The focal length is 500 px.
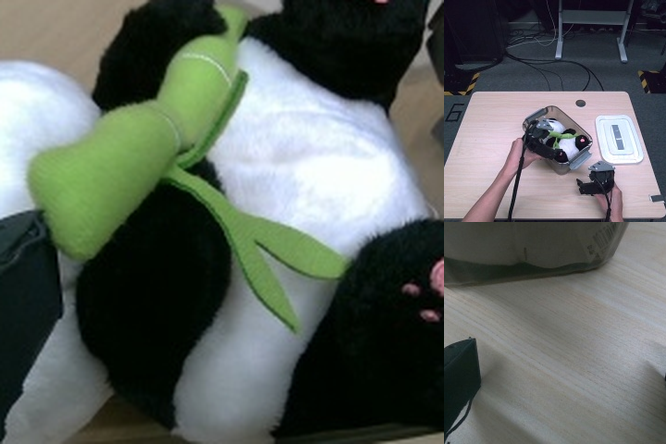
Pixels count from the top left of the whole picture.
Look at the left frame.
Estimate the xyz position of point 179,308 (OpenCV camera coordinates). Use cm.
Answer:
(-1.2, 2.4, 14.2)

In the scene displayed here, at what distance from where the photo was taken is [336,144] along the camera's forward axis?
0.14 meters

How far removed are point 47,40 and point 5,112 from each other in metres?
0.18

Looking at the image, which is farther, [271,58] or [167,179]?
[271,58]

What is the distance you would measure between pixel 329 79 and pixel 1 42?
0.727 feet

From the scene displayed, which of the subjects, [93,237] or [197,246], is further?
[197,246]

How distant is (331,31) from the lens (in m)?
0.15

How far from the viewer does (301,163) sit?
0.14 m

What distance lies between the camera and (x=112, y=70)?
6.57 inches

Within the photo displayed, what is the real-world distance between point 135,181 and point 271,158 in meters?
0.04

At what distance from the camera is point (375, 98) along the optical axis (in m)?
0.16

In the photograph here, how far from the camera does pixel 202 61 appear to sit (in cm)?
14.8

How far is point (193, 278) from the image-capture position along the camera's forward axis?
0.14 meters

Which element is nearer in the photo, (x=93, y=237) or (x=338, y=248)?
(x=93, y=237)

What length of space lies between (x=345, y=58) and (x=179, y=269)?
8.2 cm

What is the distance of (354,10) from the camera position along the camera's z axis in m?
0.15

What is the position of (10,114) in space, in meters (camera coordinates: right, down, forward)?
(-0.058, -0.029, 0.136)

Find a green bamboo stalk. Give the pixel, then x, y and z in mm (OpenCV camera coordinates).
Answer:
(130,153), at (-22, -16, 120)
